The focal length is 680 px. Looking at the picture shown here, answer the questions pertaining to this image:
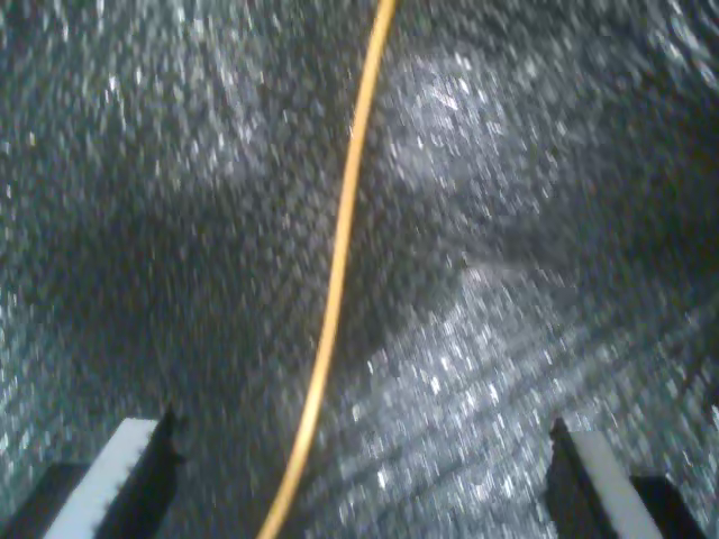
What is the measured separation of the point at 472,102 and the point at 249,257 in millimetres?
123

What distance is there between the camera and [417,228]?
316mm

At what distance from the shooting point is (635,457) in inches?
13.02

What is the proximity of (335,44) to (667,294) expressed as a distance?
190 mm

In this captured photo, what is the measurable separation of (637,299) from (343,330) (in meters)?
0.14

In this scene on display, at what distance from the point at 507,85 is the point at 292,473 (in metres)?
0.21

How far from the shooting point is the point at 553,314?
0.32m

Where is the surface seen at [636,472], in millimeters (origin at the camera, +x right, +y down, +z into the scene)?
(129, 99, 332)

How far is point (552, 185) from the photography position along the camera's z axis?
312 mm

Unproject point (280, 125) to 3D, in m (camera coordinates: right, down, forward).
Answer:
(-0.039, -0.064, 0.309)

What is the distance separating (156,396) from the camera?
1.078 ft

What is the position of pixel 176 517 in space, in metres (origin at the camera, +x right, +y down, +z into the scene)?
(-0.094, 0.123, 0.338)

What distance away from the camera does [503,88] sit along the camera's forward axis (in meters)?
0.31

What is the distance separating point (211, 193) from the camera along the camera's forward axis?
31.3cm

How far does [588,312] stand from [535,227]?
48 mm

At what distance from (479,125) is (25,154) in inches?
8.03

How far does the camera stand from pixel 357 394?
32.8 cm

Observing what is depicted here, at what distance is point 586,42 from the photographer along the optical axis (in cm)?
30.3
